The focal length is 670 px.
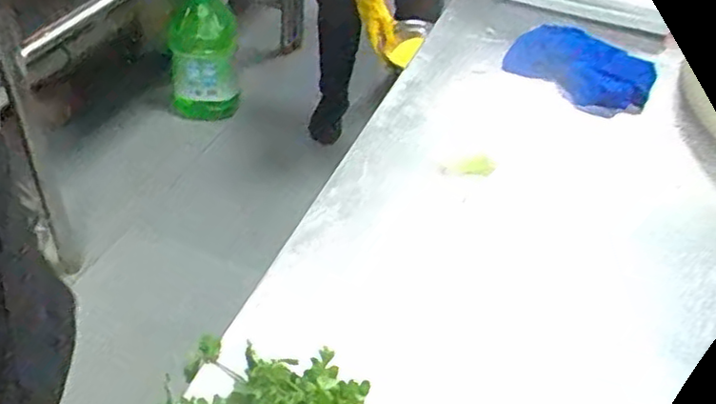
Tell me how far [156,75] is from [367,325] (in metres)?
1.59

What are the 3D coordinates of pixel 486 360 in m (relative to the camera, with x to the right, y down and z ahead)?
(0.121, 0.149, 0.636)

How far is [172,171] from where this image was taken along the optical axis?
2.21 m

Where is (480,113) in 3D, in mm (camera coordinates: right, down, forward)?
(135, -97, 744)

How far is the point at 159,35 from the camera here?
191.2 centimetres

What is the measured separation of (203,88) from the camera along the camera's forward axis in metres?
1.90

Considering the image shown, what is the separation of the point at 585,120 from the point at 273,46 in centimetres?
134.1

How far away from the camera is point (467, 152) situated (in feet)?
2.33

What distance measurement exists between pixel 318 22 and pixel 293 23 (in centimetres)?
13.6

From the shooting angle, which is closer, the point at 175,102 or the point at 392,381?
the point at 392,381

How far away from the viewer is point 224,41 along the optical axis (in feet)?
6.04

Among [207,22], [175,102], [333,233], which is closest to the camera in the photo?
[333,233]

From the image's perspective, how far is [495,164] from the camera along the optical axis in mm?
687

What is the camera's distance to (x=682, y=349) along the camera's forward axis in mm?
585

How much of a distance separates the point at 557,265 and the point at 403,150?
0.19m

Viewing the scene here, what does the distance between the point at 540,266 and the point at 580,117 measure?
0.24 m

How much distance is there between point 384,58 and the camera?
162.9 cm

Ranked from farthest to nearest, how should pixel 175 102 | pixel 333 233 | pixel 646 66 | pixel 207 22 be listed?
pixel 175 102 → pixel 207 22 → pixel 646 66 → pixel 333 233

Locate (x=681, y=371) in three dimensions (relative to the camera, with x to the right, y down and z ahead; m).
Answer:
(0.279, 0.146, 0.583)

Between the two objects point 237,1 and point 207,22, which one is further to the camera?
point 237,1

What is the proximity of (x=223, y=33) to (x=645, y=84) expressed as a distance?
1.28 meters

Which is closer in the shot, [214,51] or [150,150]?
[214,51]

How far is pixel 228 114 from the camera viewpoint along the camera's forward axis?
202.4cm
